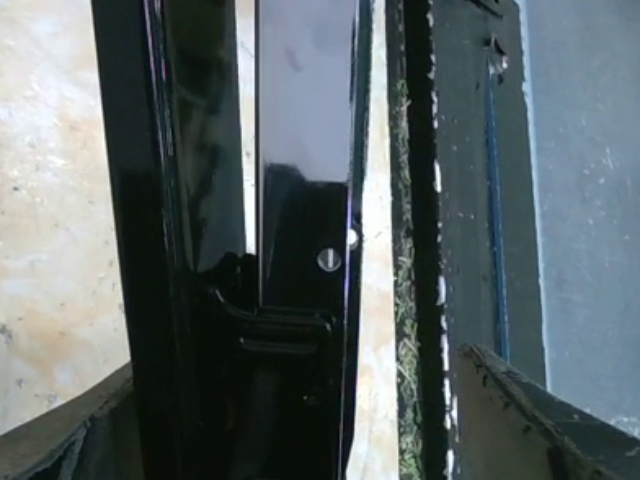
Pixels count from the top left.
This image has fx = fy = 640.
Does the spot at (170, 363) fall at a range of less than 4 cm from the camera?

no

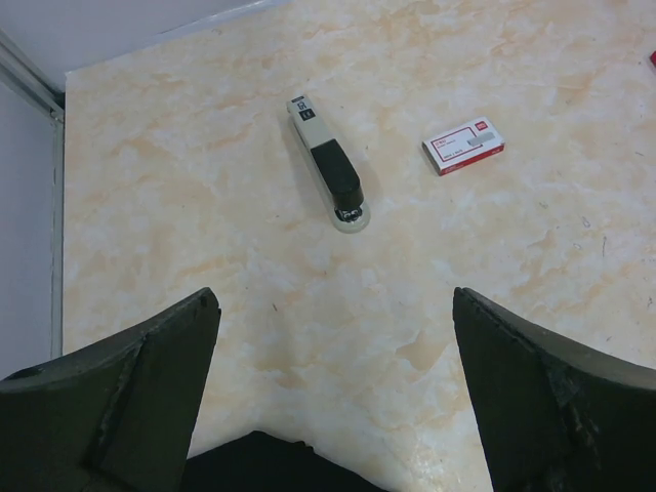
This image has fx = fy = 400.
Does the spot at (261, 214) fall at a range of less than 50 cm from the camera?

yes

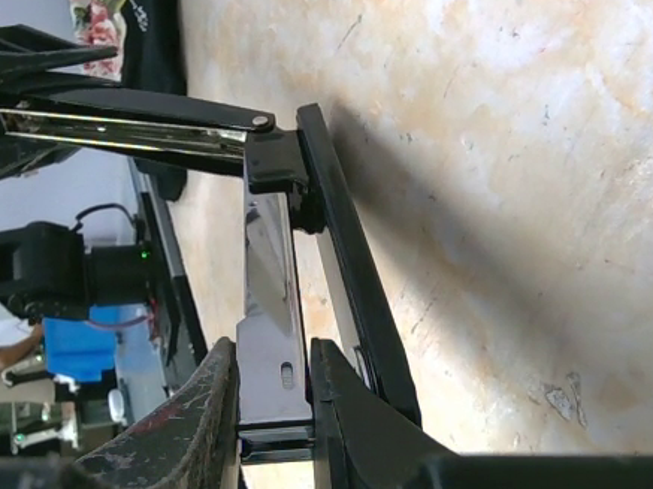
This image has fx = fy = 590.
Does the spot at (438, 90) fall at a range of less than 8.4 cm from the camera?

no

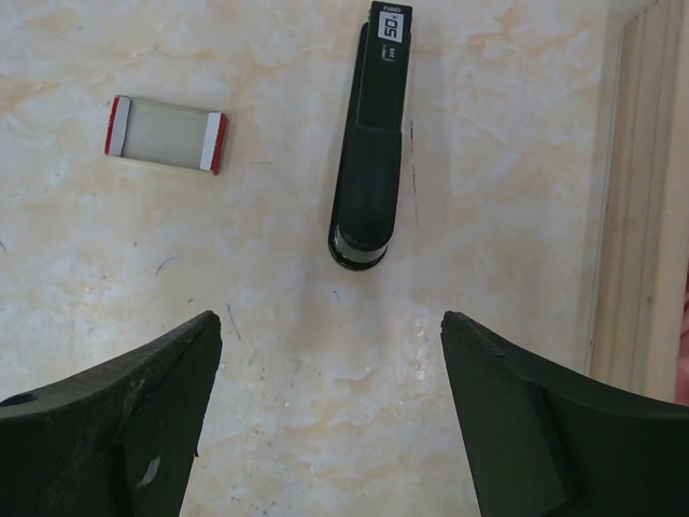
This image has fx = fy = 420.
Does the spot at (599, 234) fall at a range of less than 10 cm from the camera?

no

